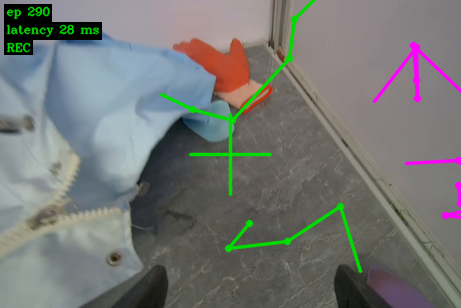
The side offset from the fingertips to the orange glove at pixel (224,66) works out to 0.042 metres left.
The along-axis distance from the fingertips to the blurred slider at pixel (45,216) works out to 0.048 metres.
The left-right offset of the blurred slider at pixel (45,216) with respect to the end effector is 0.141 metres left.
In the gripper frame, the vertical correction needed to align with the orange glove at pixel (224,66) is 0.073 metres up.
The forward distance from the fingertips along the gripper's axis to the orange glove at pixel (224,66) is 0.329 metres.
